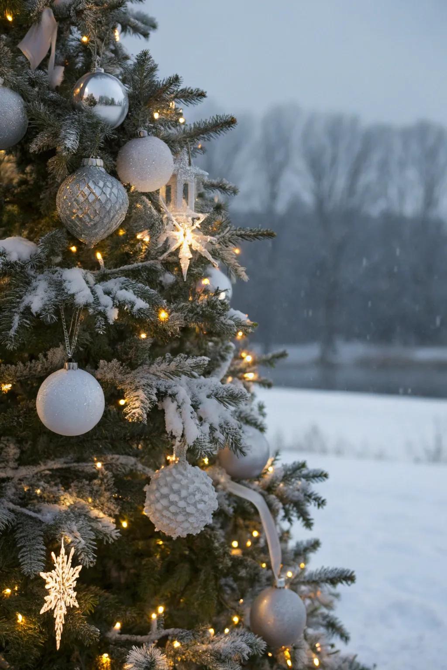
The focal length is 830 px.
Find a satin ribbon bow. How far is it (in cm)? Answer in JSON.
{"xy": [42, 45], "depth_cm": 98.1}
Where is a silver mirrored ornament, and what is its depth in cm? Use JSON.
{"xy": [92, 202], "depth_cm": 87.8}
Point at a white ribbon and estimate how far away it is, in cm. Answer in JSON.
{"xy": [265, 522], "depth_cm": 118.1}
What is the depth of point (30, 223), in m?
1.029
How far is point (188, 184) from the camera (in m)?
1.040
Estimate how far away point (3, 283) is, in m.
0.909
